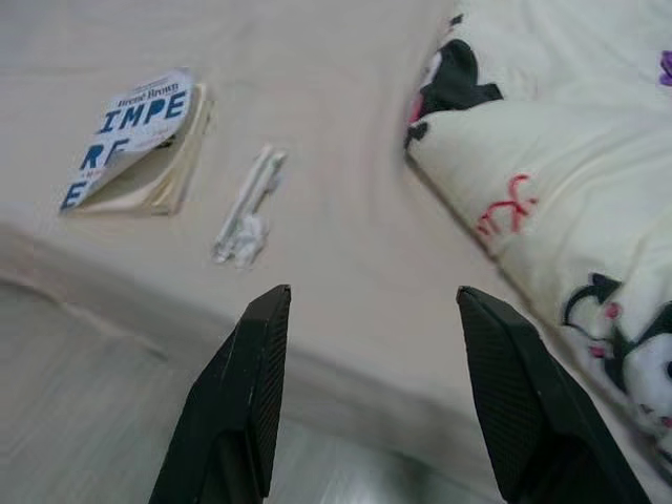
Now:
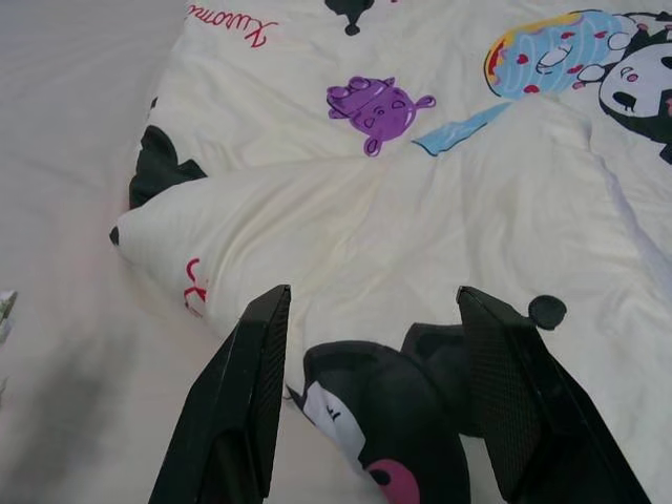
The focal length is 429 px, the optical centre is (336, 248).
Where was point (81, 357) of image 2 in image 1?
[346, 231]
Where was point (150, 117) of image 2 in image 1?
[455, 31]
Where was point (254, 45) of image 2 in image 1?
out of view
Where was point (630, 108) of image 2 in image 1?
out of view
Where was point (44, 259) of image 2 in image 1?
[318, 135]
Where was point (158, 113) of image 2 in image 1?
[465, 30]
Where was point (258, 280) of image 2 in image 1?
[604, 216]
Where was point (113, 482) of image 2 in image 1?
[365, 349]
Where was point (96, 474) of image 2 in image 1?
[350, 336]
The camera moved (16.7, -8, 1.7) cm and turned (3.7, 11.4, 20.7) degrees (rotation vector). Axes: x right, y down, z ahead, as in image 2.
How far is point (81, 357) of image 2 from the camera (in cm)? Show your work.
Same point in image 1: (346, 231)
Lens distortion: small
With the camera's turn undone = (346, 231) rotated by (-3.7, -11.4, -20.7) degrees = (260, 271)
Shift in x = 260 - 81 = 179 px
Pixels from centre = 260 - 336 = -76 px
Depth = (focal length * move right - pixels from centre * move ahead) / shift = (429 * 16.7 - (-76) * 1.7) / 179 = (7164.3 - (-129.2)) / 179 = 7293.5 / 179 = 40.7 cm
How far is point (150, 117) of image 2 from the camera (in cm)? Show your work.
Same point in image 1: (455, 31)
Lens distortion: small
With the camera's turn undone = (455, 31) rotated by (-3.7, -11.4, -20.7) degrees = (292, 56)
Shift in x = 292 - 150 = 142 px
Pixels from centre = 292 - 336 = -44 px
Depth = (focal length * move right - pixels from centre * move ahead) / shift = (429 * 16.7 - (-44) * 1.7) / 142 = (7164.3 - (-74.8)) / 142 = 7239.1 / 142 = 51.0 cm
